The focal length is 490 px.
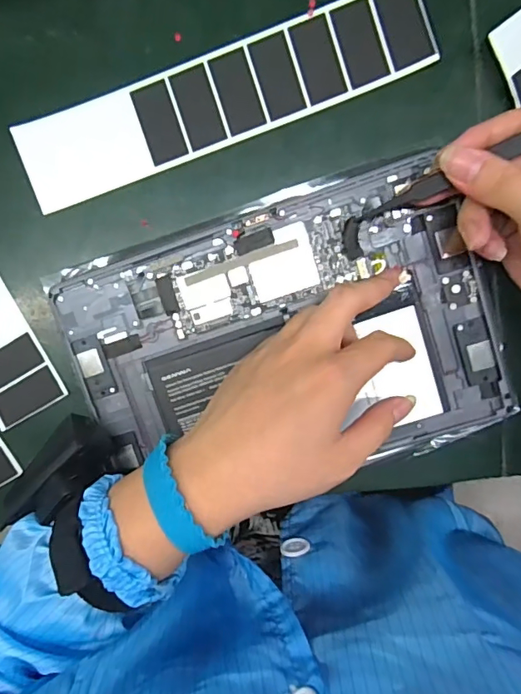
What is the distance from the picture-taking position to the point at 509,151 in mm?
274

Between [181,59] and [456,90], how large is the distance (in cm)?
17.5

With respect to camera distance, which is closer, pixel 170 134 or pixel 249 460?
pixel 249 460

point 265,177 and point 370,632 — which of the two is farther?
point 265,177

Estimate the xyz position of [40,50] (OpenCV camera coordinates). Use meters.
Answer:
(-0.147, -0.194, 0.322)

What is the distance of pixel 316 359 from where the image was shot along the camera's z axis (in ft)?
0.806

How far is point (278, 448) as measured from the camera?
9.41 inches

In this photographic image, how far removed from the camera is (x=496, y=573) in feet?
1.010

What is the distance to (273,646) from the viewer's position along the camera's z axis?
0.234 metres

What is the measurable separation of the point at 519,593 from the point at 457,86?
30.9 cm

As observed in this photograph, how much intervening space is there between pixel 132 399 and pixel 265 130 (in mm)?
197

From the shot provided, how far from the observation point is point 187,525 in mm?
228

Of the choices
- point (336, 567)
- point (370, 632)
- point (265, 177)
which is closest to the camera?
point (370, 632)

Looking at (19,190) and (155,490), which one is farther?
(19,190)

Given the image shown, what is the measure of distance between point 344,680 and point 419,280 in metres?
0.222

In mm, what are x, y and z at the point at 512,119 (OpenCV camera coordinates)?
(126, -114, 274)

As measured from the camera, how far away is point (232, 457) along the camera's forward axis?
237 millimetres

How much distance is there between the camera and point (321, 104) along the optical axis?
33.0 centimetres

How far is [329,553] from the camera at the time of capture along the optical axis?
318mm

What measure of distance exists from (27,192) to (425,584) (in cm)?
34.1

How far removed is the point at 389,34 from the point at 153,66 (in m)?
0.148

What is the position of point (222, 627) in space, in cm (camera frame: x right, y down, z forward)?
(-2.3, 16.5, 27.3)

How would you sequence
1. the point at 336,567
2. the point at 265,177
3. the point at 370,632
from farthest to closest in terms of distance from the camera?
the point at 265,177
the point at 336,567
the point at 370,632
